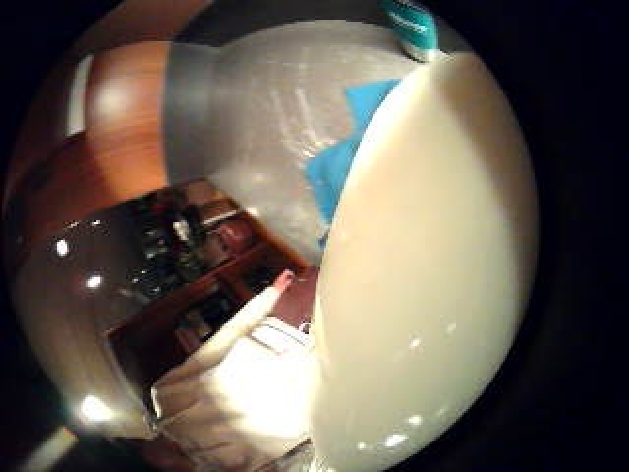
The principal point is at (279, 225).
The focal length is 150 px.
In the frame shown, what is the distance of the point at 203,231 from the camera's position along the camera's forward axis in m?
1.851

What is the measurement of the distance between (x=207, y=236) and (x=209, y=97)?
5.621 ft

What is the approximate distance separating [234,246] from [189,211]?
77.3 centimetres

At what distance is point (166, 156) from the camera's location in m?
0.519

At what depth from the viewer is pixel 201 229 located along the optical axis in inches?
72.50

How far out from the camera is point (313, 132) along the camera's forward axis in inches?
11.89

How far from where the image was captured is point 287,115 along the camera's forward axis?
0.322 metres

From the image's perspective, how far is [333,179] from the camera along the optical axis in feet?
0.922

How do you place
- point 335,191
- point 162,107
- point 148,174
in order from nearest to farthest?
point 335,191 < point 162,107 < point 148,174

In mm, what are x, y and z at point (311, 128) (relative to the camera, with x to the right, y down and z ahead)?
(72, -217, 301)

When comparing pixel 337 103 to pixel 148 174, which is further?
pixel 148 174

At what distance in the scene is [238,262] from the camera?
1.628 meters

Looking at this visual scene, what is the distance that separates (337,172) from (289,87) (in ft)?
0.808

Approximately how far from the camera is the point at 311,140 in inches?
12.35

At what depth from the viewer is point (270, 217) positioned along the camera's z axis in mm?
507

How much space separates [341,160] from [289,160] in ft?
0.501

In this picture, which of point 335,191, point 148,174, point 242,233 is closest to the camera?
point 335,191

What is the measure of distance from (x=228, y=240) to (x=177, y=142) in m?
1.424

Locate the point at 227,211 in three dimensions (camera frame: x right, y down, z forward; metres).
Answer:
(-0.731, -0.202, 2.070)

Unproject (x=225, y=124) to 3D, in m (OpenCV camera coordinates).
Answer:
(-0.201, -0.376, 0.482)

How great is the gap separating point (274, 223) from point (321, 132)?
30.8 cm

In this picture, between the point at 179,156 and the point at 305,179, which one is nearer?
the point at 305,179
